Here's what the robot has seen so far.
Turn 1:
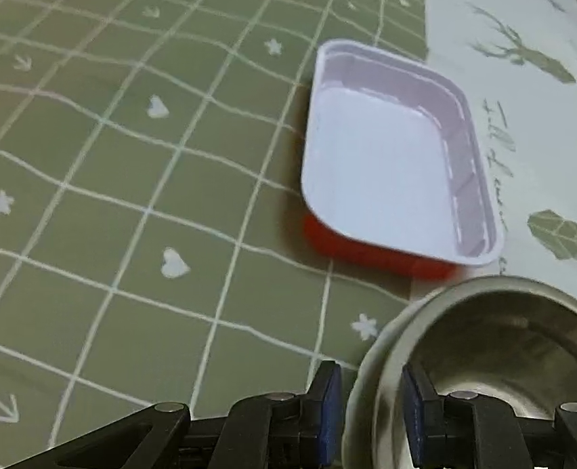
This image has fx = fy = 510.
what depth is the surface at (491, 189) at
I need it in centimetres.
roughly 29.7 cm
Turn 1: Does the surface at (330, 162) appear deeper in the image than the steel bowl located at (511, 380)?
yes
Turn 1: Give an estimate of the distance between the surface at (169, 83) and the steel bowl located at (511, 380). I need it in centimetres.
roughly 26.9 cm
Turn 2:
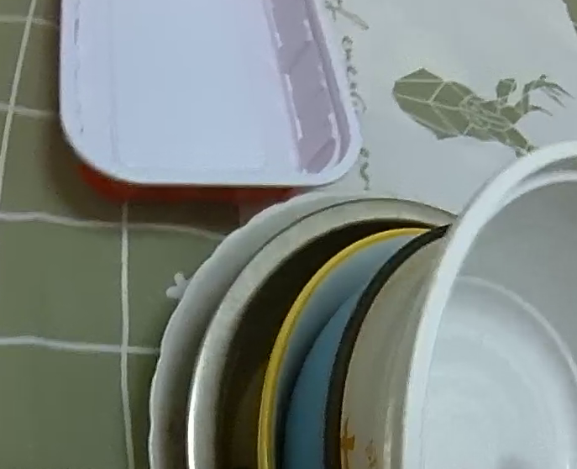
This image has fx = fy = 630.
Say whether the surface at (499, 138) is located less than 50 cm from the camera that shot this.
yes
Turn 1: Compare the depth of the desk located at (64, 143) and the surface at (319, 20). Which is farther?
the surface at (319, 20)
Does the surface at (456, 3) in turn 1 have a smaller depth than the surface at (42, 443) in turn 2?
no
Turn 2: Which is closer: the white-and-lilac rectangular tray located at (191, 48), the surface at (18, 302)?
the surface at (18, 302)
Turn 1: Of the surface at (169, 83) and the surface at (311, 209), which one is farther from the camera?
the surface at (169, 83)
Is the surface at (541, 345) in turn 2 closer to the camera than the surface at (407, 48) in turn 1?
yes
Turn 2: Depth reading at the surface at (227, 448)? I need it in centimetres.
roughly 13.8 cm
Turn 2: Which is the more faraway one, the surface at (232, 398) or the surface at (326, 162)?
the surface at (326, 162)
